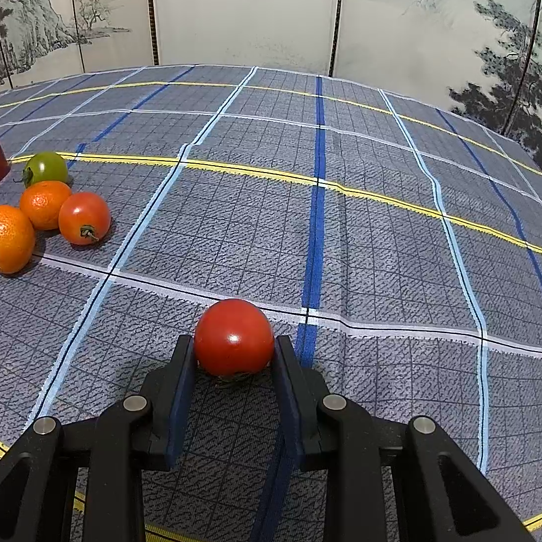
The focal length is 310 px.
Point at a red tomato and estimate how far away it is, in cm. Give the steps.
Pixel: (233, 337)
Endpoints: (194, 342), (271, 331)
Size in pixels = sqrt((271 - 194)^2 + (342 - 331)^2) = 78 px
Actual size: about 2.8 cm
Distance = focal length * actual size / size in pixels = 310 * 2.8 / 78 = 11.1 cm
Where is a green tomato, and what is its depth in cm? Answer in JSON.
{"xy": [45, 164], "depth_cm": 18.1}
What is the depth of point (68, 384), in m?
0.115
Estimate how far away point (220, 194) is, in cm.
19.7
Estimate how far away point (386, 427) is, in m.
0.068
